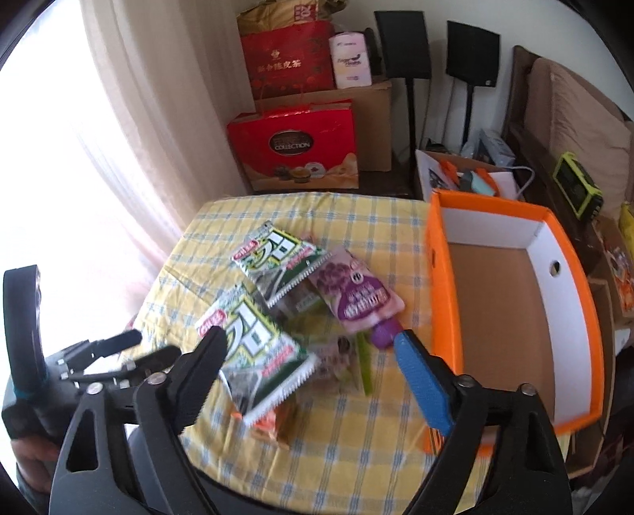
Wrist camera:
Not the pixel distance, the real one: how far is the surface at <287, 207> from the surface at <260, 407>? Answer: 28 cm
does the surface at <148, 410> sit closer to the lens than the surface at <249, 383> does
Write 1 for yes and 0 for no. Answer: 1
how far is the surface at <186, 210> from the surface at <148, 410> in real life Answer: 43 cm
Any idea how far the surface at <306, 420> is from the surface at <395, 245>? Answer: 22 cm
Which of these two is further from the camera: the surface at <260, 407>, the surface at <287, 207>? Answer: the surface at <287, 207>
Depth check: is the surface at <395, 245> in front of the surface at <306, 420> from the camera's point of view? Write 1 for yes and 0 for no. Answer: 0
